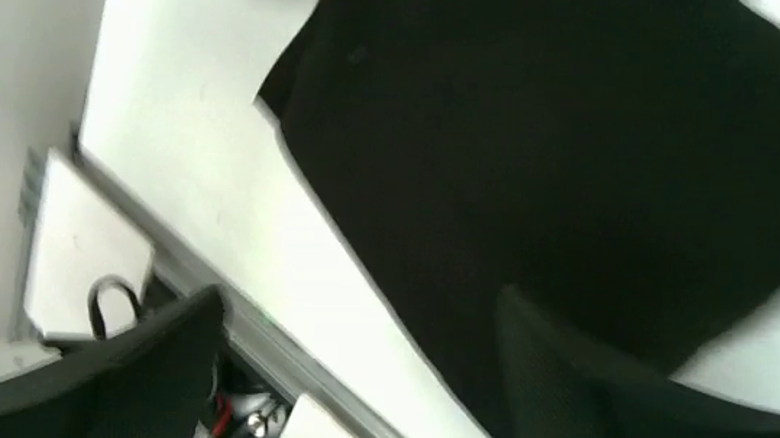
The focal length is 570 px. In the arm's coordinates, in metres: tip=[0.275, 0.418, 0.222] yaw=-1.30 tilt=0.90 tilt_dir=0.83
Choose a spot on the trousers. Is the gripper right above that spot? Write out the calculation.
Trousers: pixel (544, 139)
Where the gripper would land: (573, 219)
Offset right in the picture ≈ -0.018 m
Offset up in the picture ≈ 0.043 m
Picture right, in the arm's axes = (cos(yaw), sin(yaw)) = (cos(-1.30), sin(-1.30)) = (0.267, -0.964)
Picture up, in the arm's axes = (-sin(yaw), cos(yaw)) = (0.964, 0.267)
Move = offset right × picture right + offset up × picture up = -0.018 × (0.267, -0.964) + 0.043 × (0.964, 0.267) = (0.037, 0.029) m
Target = tip + move = (0.275, 0.418) + (0.037, 0.029) = (0.312, 0.447) m
Distance to move = √(0.037² + 0.029²) = 0.047 m
Lined up (within 0.02 m)? 0.047 ≥ 0.02, so no
